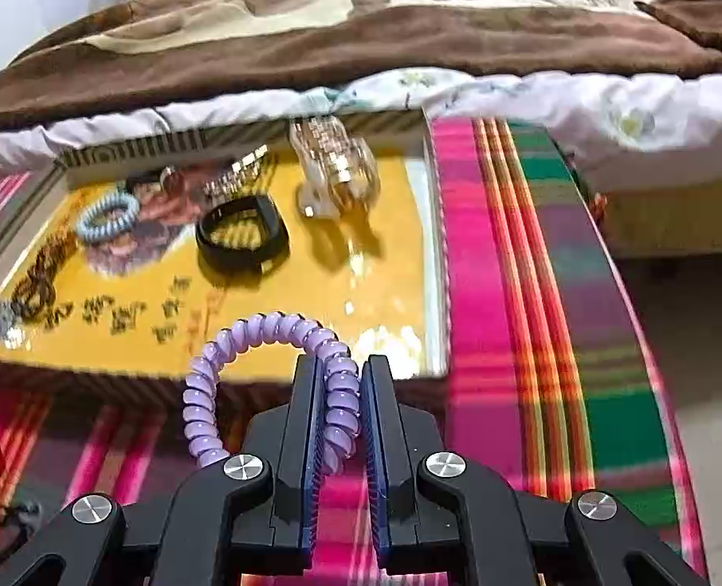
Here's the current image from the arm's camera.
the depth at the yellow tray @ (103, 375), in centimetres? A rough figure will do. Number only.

20

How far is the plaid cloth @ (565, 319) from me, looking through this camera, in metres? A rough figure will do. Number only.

0.24

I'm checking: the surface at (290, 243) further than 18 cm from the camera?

Yes.

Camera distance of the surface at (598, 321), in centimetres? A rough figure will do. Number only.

23

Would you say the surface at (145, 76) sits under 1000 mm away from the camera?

Yes.

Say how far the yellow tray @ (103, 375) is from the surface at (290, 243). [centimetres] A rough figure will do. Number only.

14

